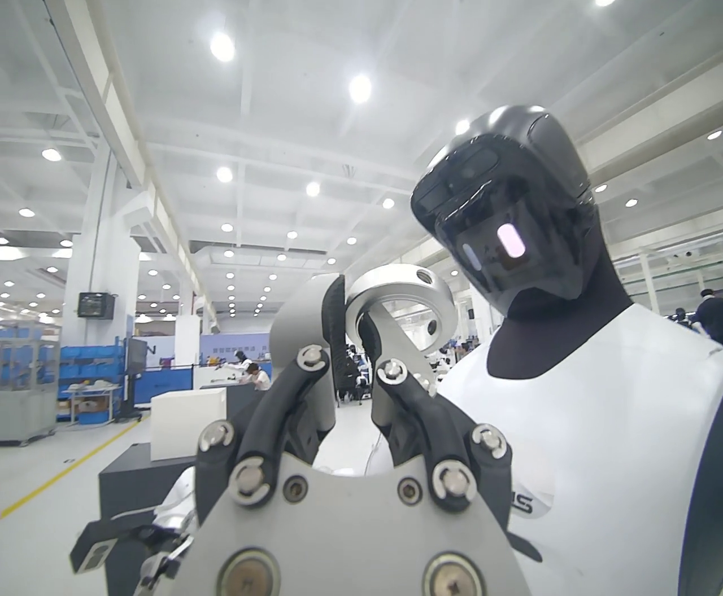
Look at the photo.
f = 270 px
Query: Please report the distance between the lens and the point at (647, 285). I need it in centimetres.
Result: Roughly 554.5 centimetres.
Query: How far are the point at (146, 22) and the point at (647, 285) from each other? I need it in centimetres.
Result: Roughly 981.8 centimetres.
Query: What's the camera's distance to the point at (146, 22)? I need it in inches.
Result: Roughly 108.2 inches.
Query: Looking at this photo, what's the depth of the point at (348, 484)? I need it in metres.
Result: Roughly 0.061 metres.
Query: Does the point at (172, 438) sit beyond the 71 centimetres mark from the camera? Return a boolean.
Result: True
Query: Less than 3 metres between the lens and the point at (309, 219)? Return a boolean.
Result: False
